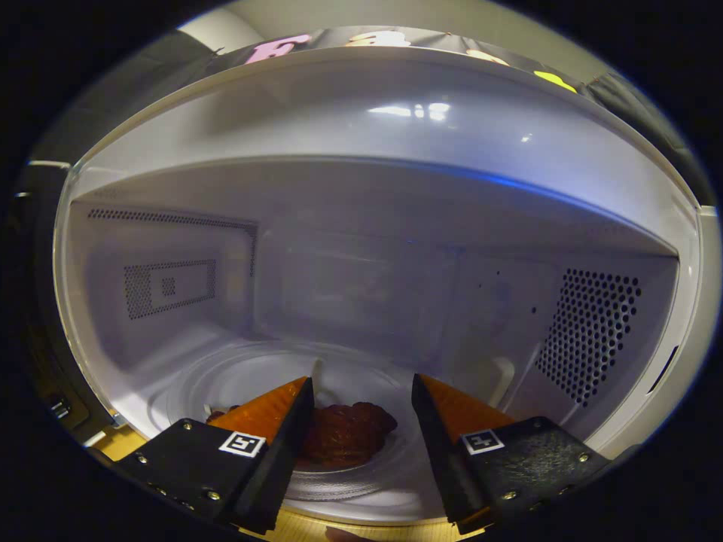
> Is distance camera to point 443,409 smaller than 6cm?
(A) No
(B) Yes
(A)
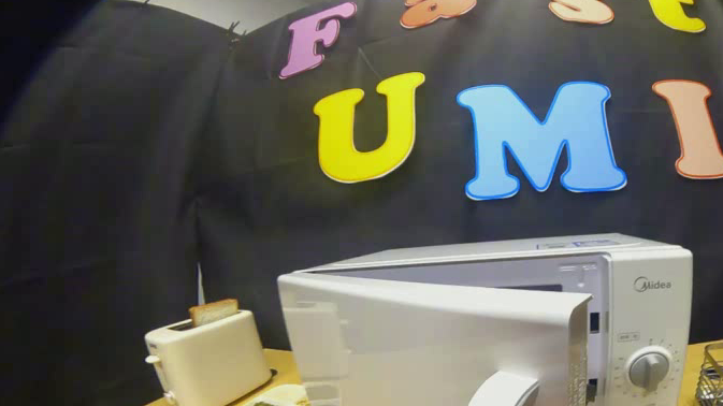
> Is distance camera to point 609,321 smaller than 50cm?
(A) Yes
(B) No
(A)
